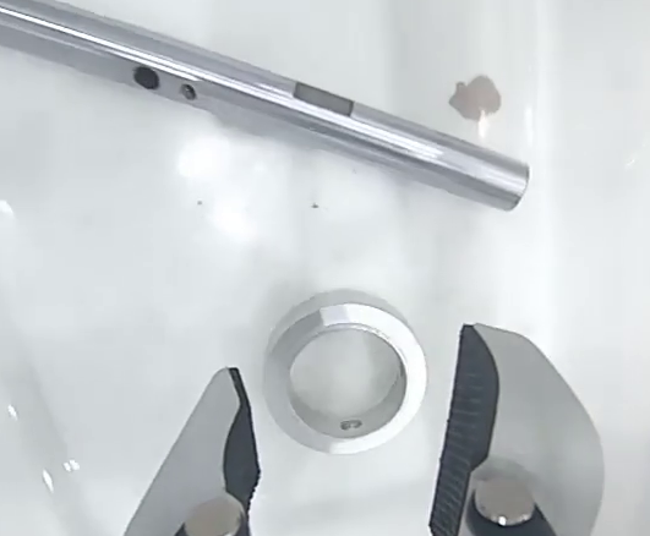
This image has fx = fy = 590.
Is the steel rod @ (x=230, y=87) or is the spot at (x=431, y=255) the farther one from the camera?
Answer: the spot at (x=431, y=255)
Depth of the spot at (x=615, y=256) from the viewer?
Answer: 0.190 meters
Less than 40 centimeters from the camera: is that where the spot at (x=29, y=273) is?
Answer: yep
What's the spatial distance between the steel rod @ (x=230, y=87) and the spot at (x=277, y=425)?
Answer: 0.108 meters
